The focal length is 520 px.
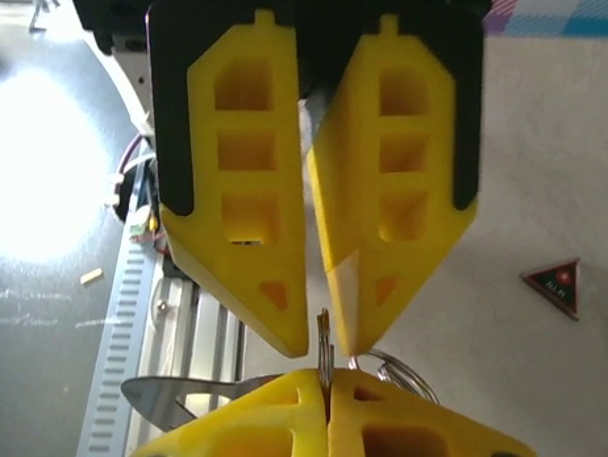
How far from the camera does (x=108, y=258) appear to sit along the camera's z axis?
541 millimetres

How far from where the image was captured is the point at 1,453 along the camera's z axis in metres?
0.459

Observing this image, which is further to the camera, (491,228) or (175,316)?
(491,228)

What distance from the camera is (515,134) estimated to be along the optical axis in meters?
0.612

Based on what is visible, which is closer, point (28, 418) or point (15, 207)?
point (28, 418)

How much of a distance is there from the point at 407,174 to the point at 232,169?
1.32 inches

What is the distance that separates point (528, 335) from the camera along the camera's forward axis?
50.4 cm

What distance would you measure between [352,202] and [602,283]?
1.712ft

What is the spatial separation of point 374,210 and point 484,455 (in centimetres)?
4.8

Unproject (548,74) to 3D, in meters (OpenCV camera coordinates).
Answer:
(0.319, -0.201, 0.655)

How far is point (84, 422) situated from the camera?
1.547 ft

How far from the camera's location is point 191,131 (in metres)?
0.090

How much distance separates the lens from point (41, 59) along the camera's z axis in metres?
0.661

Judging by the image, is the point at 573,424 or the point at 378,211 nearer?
the point at 378,211

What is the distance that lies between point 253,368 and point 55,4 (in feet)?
1.872

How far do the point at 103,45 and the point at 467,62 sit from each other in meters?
0.095

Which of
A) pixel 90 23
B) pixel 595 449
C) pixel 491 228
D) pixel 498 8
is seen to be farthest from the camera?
pixel 498 8

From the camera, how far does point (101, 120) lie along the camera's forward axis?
619 mm

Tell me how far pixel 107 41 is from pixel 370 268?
92 millimetres

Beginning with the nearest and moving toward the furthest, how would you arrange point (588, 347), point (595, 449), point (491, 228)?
1. point (595, 449)
2. point (588, 347)
3. point (491, 228)

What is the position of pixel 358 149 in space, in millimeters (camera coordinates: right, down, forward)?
(11, -15, 99)

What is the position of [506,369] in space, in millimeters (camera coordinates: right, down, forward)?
(192, 134, 490)

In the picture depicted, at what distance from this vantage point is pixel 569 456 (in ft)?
1.498
